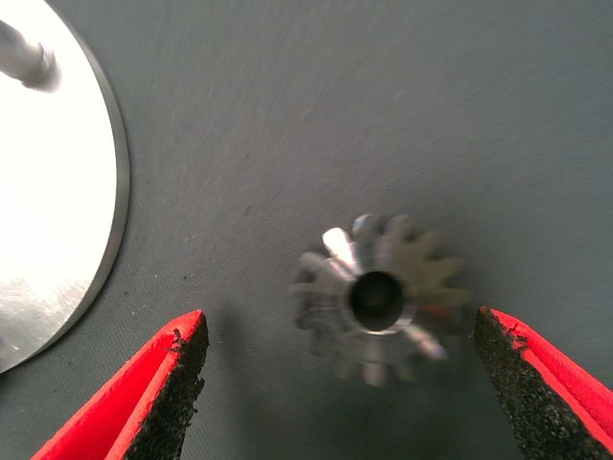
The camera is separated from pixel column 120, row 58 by 11 centimetres.
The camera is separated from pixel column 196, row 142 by 11 centimetres.
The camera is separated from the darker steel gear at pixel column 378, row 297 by 10 centimetres.
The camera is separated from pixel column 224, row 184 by 11 centimetres.
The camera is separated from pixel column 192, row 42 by 11 centimetres.
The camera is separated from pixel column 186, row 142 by 11 centimetres.
